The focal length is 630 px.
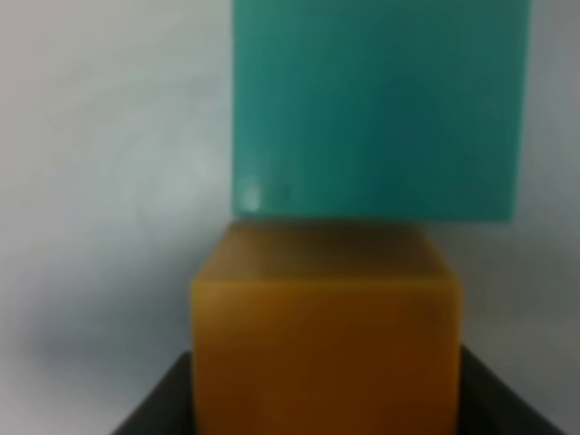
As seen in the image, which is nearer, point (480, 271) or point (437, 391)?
point (437, 391)

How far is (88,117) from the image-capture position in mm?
129

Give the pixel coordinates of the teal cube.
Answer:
(381,97)

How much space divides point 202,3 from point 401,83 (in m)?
0.05

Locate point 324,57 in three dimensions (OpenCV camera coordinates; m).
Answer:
(0.005, -0.022, 0.088)

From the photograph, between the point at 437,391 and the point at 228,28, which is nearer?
the point at 437,391

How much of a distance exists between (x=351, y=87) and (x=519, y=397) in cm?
5.8

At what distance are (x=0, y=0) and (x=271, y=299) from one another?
0.274 ft

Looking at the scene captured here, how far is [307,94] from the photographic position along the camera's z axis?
89 mm

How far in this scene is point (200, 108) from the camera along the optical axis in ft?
0.42

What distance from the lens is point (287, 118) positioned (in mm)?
90

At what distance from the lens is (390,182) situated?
0.297 feet

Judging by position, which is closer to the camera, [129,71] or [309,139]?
[309,139]

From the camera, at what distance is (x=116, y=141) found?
13.0cm

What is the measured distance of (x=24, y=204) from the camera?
0.13m

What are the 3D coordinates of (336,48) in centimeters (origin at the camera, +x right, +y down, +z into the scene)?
(0.6, -2.3, 8.8)

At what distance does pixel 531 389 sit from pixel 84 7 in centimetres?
10.9

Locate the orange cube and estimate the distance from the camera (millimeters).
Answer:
(323,355), 99 millimeters

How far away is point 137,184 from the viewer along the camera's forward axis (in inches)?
5.15
